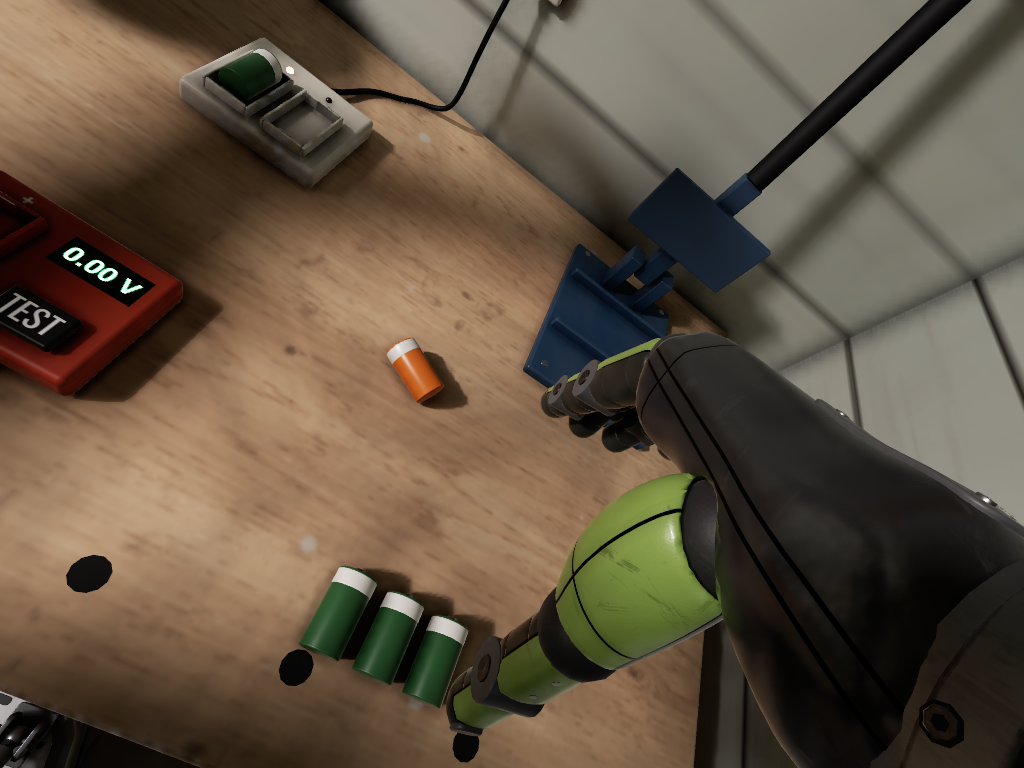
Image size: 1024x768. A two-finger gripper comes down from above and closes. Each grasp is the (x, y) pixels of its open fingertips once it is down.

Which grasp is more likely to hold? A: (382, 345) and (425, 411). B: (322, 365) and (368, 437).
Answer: A

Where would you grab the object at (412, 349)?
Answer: [[370, 387], [441, 358]]

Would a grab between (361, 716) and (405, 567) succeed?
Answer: Yes

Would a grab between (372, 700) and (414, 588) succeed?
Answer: Yes

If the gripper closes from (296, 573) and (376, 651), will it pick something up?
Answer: No

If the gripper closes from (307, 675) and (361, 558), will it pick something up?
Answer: Yes

